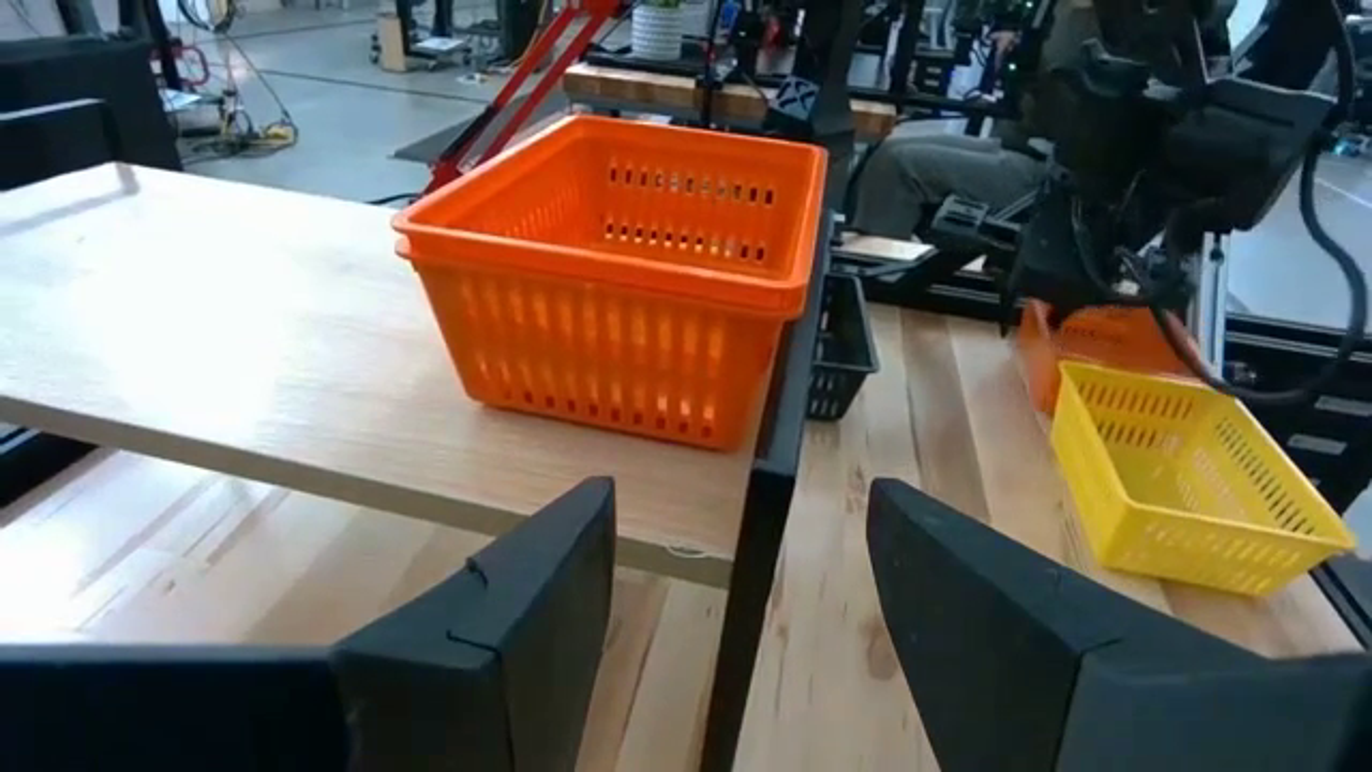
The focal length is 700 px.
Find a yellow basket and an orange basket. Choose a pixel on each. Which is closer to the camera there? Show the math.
Yellow basket: at (1240, 500), depth ≈ 42.5 cm
Orange basket: at (616, 342), depth ≈ 20.1 cm
Comparison: 20.1 < 42.5
Answer: orange basket
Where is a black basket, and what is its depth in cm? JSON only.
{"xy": [854, 346], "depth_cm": 51.9}
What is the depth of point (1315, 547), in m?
0.349
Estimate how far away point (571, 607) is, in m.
0.077
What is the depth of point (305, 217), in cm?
35.5
